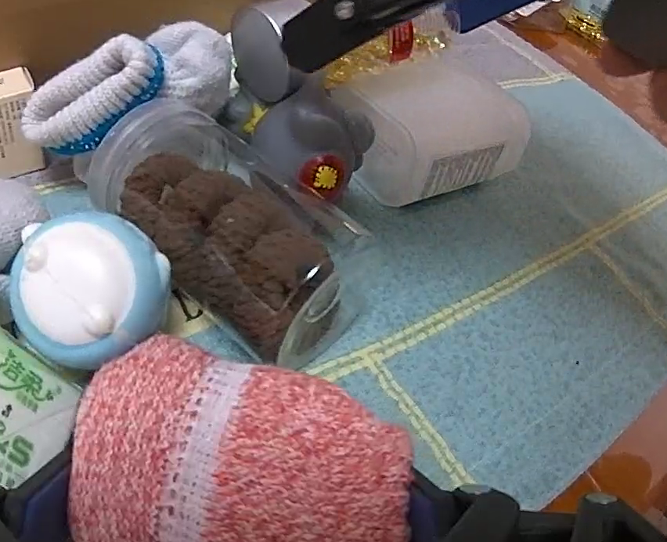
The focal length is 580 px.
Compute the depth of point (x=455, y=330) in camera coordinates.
21.0cm.
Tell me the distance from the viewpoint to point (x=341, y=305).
20.6cm.
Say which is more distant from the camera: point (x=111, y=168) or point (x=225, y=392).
Point (x=111, y=168).
